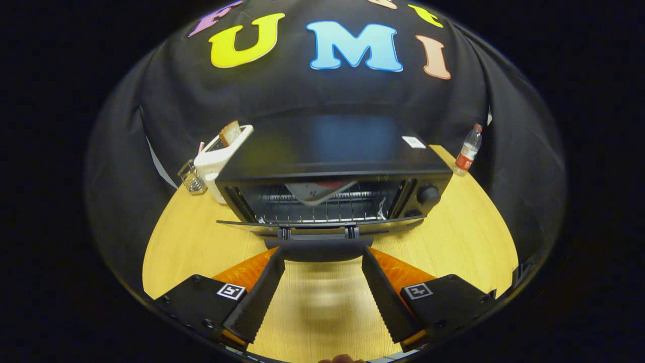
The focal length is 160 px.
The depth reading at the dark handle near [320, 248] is 0.14 metres.
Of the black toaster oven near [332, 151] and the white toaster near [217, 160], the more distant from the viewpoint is the white toaster.
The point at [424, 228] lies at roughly 0.29 metres from the camera.
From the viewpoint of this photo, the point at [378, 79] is 0.49 metres away.
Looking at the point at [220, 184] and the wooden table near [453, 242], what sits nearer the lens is the point at [220, 184].
